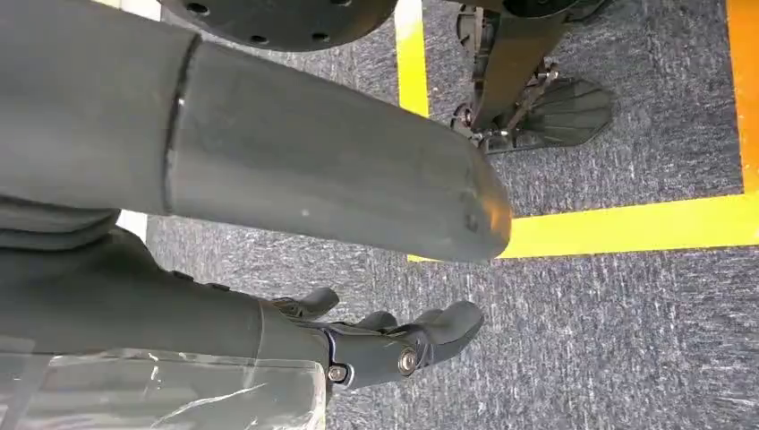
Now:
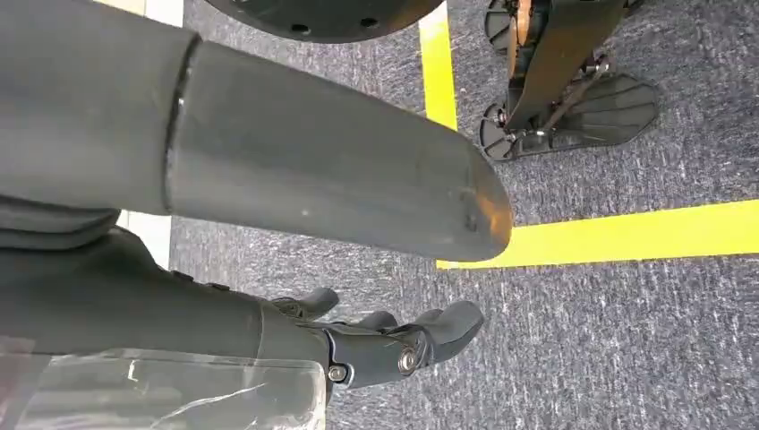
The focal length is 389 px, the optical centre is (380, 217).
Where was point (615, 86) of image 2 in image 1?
[574, 90]
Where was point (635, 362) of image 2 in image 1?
[586, 348]
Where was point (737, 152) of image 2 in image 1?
[679, 155]
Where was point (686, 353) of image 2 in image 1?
[630, 339]
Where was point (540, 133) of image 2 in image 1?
[504, 133]
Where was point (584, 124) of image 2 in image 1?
[546, 126]
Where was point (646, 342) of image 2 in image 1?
[596, 330]
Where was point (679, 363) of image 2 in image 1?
[624, 349]
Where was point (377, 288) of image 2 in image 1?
[350, 279]
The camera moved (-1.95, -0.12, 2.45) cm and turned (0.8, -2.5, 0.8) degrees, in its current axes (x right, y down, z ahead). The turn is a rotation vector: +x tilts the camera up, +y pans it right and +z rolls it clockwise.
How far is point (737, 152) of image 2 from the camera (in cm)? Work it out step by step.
Match in image 1: (679, 155)
Lens distortion: small
With the camera's turn undone = (679, 155) rotated by (-0.8, 2.5, -0.8) degrees = (705, 154)
Parallax in x = 705 - 737 = -32 px
Pixels from centre = 705 - 380 = 325 px
Depth = (focal length * move right - pixels from centre * move ahead) / parallax = (389 * (-1.95) - 325 * 2.45) / (-32) = (-758.55 - 796.25) / (-32) = -1554.8 / (-32) = 48.6 cm
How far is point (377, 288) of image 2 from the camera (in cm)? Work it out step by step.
Match in image 1: (350, 279)
Lens distortion: small
With the camera's turn undone = (350, 279) rotated by (-0.8, 2.5, -0.8) degrees = (368, 285)
Parallax in x = 368 - 377 = -9 px, too small to triangulate
Depth by eye ≈ 81.9 cm
